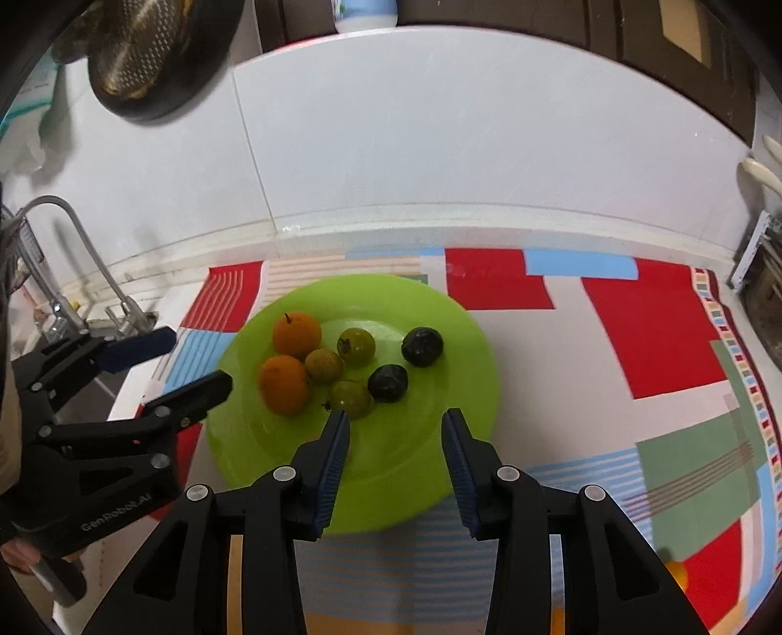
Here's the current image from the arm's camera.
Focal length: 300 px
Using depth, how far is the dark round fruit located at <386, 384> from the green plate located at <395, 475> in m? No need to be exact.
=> About 0.06 m.
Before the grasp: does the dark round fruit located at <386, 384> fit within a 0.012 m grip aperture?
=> no
